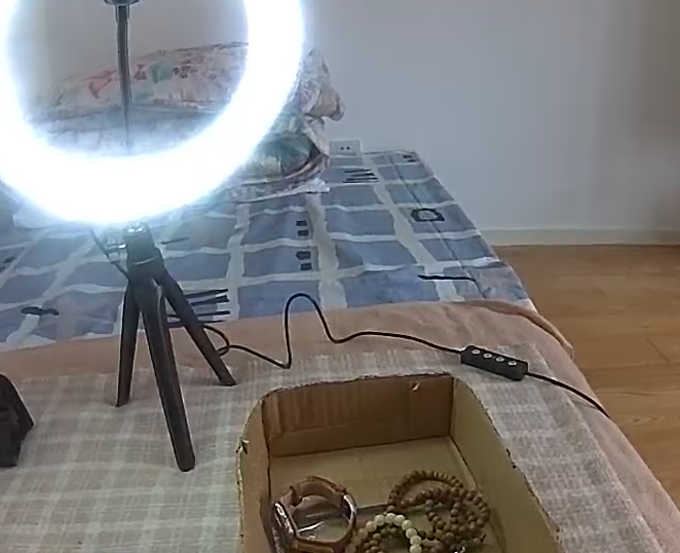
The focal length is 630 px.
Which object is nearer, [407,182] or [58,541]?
[58,541]

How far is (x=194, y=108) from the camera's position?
3.982ft

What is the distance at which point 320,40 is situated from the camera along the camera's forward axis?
167.7 cm

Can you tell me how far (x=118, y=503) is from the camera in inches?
18.43

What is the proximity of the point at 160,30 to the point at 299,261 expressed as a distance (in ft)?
3.213

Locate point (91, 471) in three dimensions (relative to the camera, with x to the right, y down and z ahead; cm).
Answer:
(-22.2, 16.3, 51.0)

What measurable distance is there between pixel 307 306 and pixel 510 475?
1.504 feet

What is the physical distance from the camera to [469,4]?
1651mm

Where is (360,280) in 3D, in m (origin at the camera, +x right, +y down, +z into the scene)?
(0.028, 0.005, 0.893)

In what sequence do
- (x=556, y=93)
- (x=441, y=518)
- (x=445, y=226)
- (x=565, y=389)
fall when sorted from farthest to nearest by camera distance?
(x=556, y=93)
(x=445, y=226)
(x=565, y=389)
(x=441, y=518)

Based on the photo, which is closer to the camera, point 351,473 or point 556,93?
point 351,473

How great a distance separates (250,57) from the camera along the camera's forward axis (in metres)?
0.452

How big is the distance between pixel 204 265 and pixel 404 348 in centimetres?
44.6

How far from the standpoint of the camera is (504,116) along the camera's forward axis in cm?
178.3

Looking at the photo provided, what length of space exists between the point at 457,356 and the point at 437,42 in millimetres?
1284

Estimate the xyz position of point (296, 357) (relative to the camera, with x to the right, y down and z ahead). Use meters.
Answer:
(-0.047, 0.085, 0.672)

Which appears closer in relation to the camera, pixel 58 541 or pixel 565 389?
pixel 58 541

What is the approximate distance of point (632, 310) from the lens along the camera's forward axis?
149.1cm

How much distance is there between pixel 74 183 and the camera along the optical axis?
1.522 ft

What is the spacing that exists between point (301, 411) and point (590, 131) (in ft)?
5.317

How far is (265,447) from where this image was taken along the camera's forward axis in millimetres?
496

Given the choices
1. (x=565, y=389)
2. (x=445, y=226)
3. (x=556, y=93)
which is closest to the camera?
(x=565, y=389)

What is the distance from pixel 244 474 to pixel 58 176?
0.269 m
